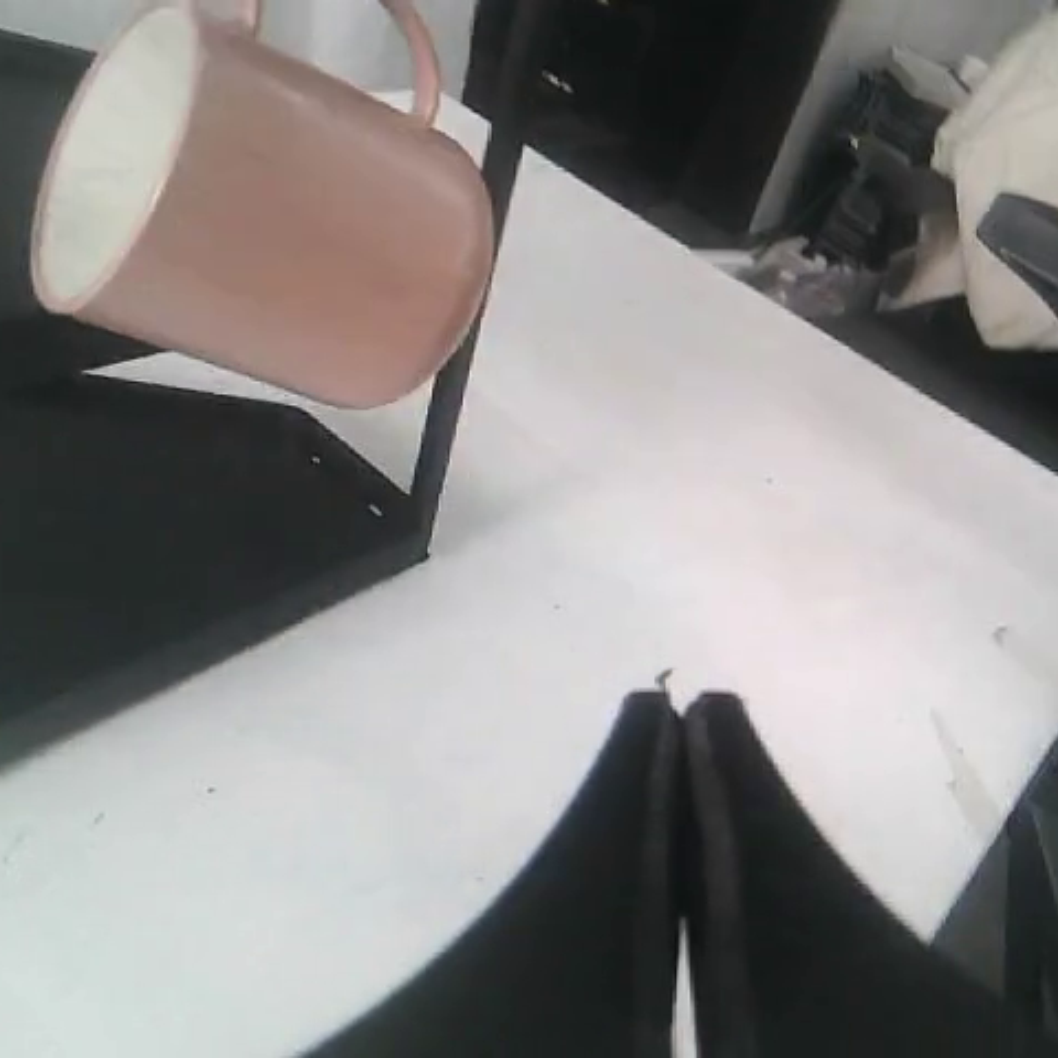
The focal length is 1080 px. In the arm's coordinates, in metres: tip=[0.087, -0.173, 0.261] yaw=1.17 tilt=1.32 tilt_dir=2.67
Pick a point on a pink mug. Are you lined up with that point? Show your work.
Pink mug: pixel (265, 208)
Spot straight below the gripper: below the image
Error right in the image: about -0.090 m
Error up in the image: about 0.158 m
Image right, in the arm's axes = (cos(yaw), sin(yaw)) = (cos(1.17), sin(1.17)) = (0.390, 0.921)
Image up, in the arm's axes = (-sin(yaw), cos(yaw)) = (-0.921, 0.390)
Move = error right * image right + error up * image up = -0.090 * (0.390, 0.921) + 0.158 * (-0.921, 0.390) = (-0.181, -0.021) m
Target = tip + move = (0.087, -0.173) + (-0.181, -0.021) = (-0.094, -0.194) m
Distance to move = sqrt((-0.181)^2 + (-0.021)^2) = 0.182 m
Lined up (within 0.02 m)? 0.182 >= 0.02, so no
